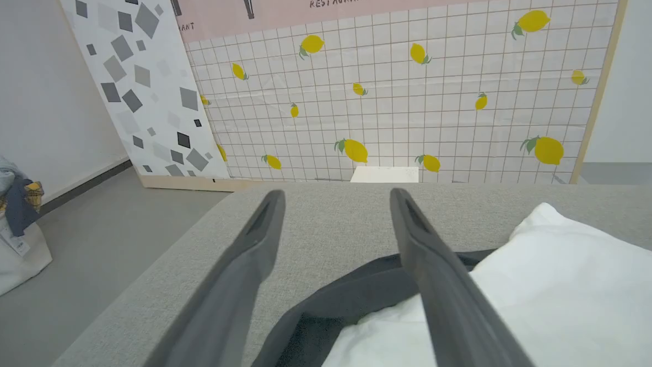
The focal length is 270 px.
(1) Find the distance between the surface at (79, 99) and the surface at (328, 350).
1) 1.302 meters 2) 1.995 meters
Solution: 2
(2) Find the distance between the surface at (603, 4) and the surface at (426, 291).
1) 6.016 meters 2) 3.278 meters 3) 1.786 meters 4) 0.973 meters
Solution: 4
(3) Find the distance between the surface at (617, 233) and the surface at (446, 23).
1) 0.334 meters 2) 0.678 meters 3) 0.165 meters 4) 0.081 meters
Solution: 2
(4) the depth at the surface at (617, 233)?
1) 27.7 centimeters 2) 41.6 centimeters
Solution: 1
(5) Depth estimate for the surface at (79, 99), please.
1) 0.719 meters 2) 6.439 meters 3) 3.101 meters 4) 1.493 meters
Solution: 4
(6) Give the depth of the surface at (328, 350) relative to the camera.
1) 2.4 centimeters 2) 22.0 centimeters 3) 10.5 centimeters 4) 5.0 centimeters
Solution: 2
